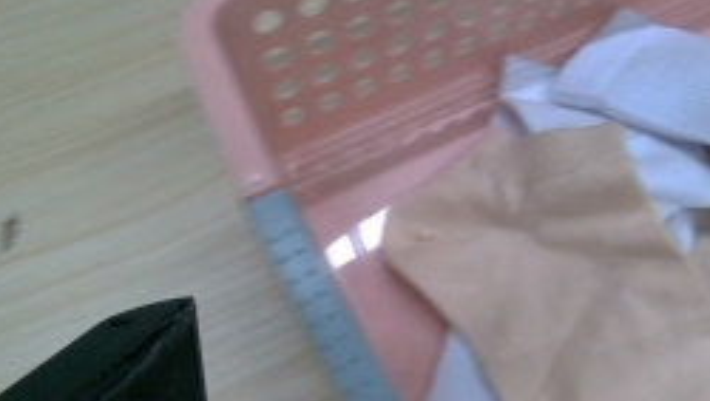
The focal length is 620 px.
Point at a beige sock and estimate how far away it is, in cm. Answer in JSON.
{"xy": [529, 243], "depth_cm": 21.6}
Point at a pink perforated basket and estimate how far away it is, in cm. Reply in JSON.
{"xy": [345, 46], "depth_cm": 21.4}
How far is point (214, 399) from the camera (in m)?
0.22
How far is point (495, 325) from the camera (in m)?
0.22
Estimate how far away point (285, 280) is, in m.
0.15
